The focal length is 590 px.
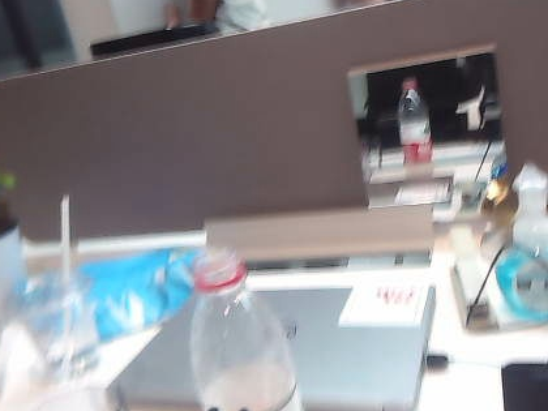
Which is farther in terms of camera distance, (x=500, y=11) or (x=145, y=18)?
(x=145, y=18)

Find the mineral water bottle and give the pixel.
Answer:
(245, 381)

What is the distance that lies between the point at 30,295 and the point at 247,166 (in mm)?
388

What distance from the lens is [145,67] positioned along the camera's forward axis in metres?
0.934

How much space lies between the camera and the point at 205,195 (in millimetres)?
993

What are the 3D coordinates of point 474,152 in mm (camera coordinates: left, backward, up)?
(-279, -821, 74)

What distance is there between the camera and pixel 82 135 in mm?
1028

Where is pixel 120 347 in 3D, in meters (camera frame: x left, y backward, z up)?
(0.191, -0.746, -0.177)

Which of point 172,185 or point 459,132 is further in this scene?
point 172,185

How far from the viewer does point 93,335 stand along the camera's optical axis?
71.3cm

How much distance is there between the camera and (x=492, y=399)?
0.518 meters

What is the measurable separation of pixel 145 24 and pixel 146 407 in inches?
65.92

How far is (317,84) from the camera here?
85.4cm

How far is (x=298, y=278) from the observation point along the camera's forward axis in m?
0.831

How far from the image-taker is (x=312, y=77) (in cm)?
85.2

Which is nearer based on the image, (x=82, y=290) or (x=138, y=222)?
(x=82, y=290)

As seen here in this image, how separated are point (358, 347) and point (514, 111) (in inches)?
15.89

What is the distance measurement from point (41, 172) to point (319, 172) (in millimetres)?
529
